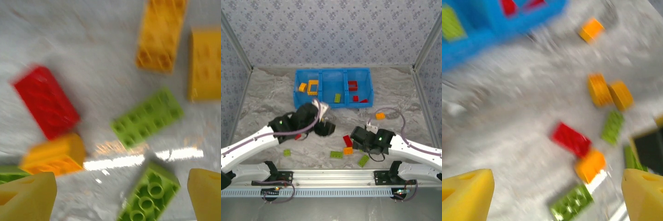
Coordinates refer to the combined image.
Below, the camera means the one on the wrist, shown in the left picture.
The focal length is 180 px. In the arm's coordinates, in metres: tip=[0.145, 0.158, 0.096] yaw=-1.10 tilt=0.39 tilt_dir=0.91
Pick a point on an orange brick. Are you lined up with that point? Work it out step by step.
Orange brick: pixel (55, 156)
Where the gripper would land: (135, 142)
Error right in the image ≈ -0.066 m
Error up in the image ≈ -0.008 m
Image right, in the arm's axes = (cos(yaw), sin(yaw)) = (cos(-1.10), sin(-1.10)) = (0.454, -0.891)
Image up, in the arm's axes = (-sin(yaw), cos(yaw)) = (0.891, 0.454)
Move = error right · image right + error up · image up = -0.066 · (0.454, -0.891) + (-0.008) · (0.891, 0.454) = (-0.037, 0.055) m
Goal = tip + move = (0.145, 0.158) + (-0.037, 0.055) = (0.108, 0.213) m
Length of the move = √((-0.037)² + 0.055²) = 0.066 m
Lined up (within 0.02 m)? 0.066 ≥ 0.02, so no
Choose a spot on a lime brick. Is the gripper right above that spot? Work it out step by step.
Lime brick: pixel (147, 117)
Where the gripper would land: (135, 142)
Error right in the image ≈ 0.012 m
Error up in the image ≈ 0.023 m
Image right, in the arm's axes = (cos(yaw), sin(yaw)) = (cos(-1.10), sin(-1.10)) = (0.454, -0.891)
Image up, in the arm's axes = (-sin(yaw), cos(yaw)) = (0.891, 0.454)
Move = error right · image right + error up · image up = 0.012 · (0.454, -0.891) + 0.023 · (0.891, 0.454) = (0.026, 0.000) m
Goal = tip + move = (0.145, 0.158) + (0.026, 0.000) = (0.171, 0.158) m
Length of the move = √(0.026² + 0.000²) = 0.026 m
Lined up (within 0.02 m)? 0.026 ≥ 0.02, so no
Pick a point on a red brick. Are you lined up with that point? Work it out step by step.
Red brick: pixel (45, 101)
Where the gripper would land: (135, 142)
Error right in the image ≈ -0.078 m
Error up in the image ≈ 0.040 m
Image right, in the arm's axes = (cos(yaw), sin(yaw)) = (cos(-1.10), sin(-1.10)) = (0.454, -0.891)
Image up, in the arm's axes = (-sin(yaw), cos(yaw)) = (0.891, 0.454)
Move = error right · image right + error up · image up = -0.078 · (0.454, -0.891) + 0.040 · (0.891, 0.454) = (0.000, 0.088) m
Goal = tip + move = (0.145, 0.158) + (0.000, 0.088) = (0.145, 0.246) m
Length of the move = √(0.000² + 0.088²) = 0.088 m
Lined up (within 0.02 m)? 0.088 ≥ 0.02, so no
